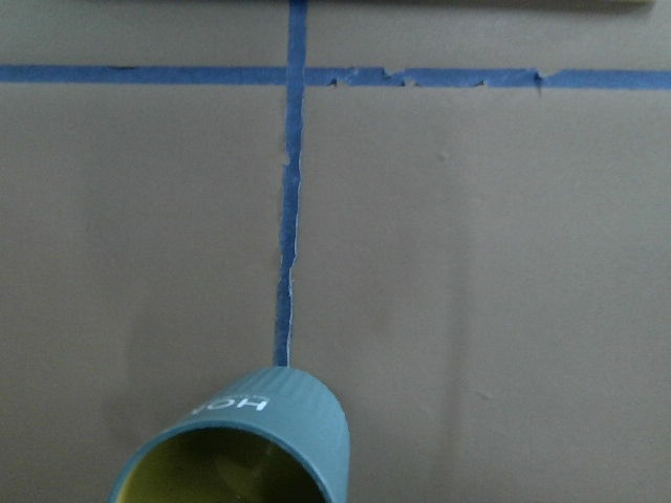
**Question:** How far are the surface at column 511, row 272 and the surface at column 550, row 387 from each other? [inches]
**Answer:** 2.4

**Question:** How far are the surface at column 375, row 172 and the surface at column 229, row 247 from each other? [inches]
**Answer:** 3.4

**Question:** How far are the surface at column 137, row 61 and the surface at column 507, row 309 from each other? [inches]
**Answer:** 9.3

**Question:** Please verify whether the lens is less than 25 inches from the surface at column 229, row 247.
**Answer:** Yes.

**Question:** Where along the depth axis is the surface at column 404, row 359, counting from the camera? [inches]
**Answer:** 9.9

**Question:** Is the surface at column 137, row 61 less than 20 inches away from where the picture was taken?
**Answer:** Yes.

**Question:** From the viewpoint of this shot, is the surface at column 550, row 387 under 7 inches away?
**Answer:** No.

**Question:** How far away does the surface at column 507, row 309 sit from the point where this was shot? [inches]
**Answer:** 9.8

